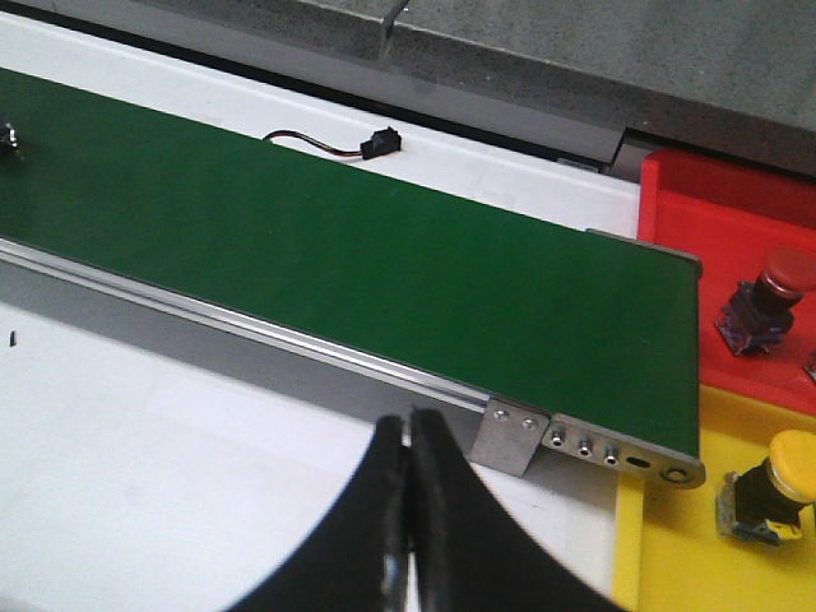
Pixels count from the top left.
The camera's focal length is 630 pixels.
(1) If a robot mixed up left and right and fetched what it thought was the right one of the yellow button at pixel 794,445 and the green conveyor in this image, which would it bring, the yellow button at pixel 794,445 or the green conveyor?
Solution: The green conveyor
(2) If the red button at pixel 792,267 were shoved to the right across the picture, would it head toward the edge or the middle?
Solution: The edge
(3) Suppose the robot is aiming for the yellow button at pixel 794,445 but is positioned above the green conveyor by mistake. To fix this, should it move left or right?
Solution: Right
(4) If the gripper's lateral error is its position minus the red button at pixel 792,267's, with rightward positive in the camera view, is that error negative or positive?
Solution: Negative
